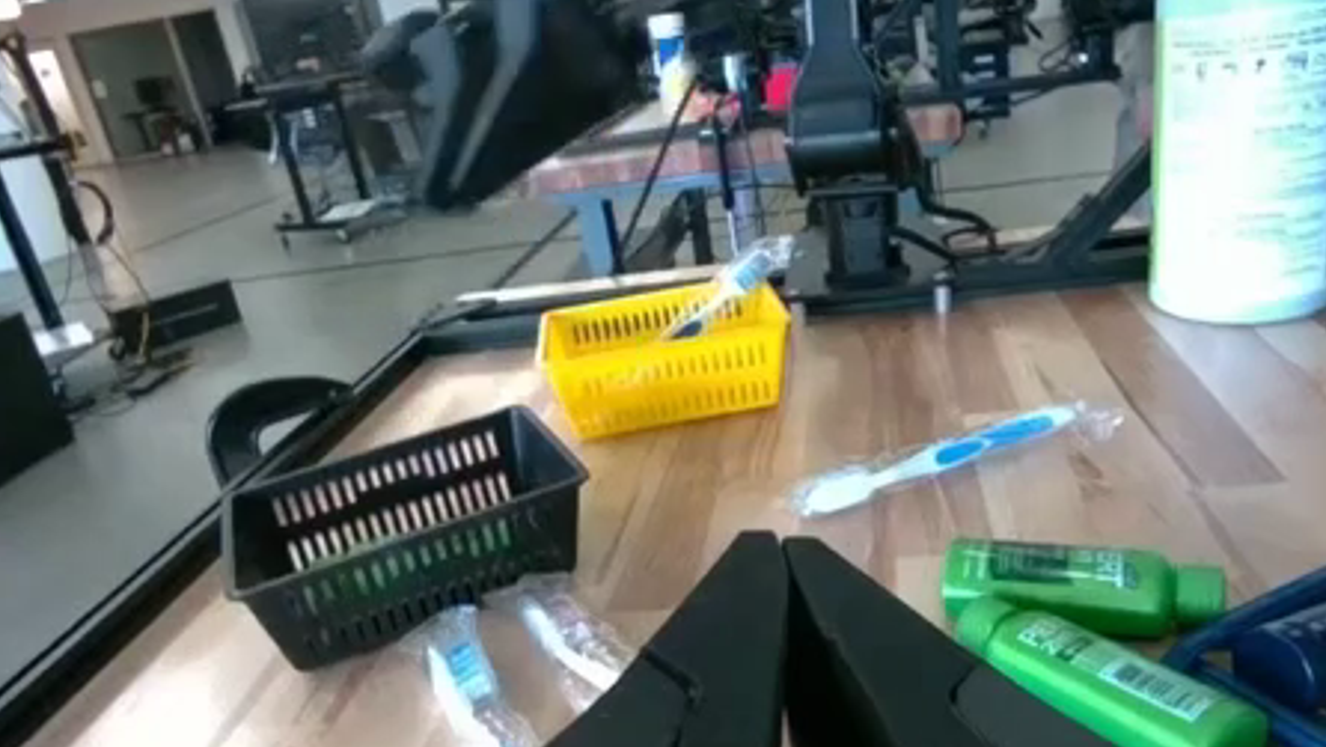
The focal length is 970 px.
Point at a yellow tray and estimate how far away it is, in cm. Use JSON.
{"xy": [634, 385], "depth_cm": 57.9}
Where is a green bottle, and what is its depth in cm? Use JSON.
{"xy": [1175, 721], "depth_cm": 27.6}
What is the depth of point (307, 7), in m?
4.561
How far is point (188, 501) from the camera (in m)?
2.934
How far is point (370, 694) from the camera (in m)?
0.395
